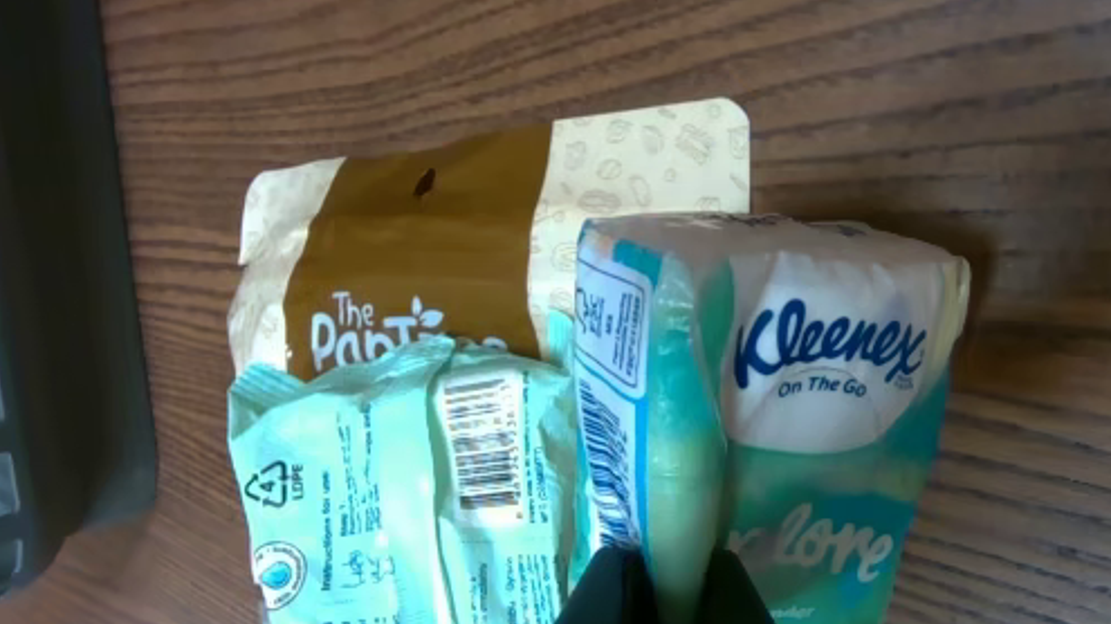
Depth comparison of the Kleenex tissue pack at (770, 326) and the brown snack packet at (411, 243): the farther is the brown snack packet.
